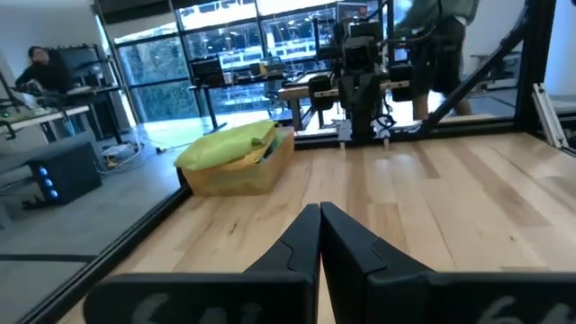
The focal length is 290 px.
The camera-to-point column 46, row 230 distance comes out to 7.9 feet.
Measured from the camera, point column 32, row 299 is 5.4 feet away.
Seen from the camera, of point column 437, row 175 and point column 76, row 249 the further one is point column 76, row 249.
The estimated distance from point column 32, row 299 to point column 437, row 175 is 7.2 feet.
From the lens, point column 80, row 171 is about 10.0 feet away.
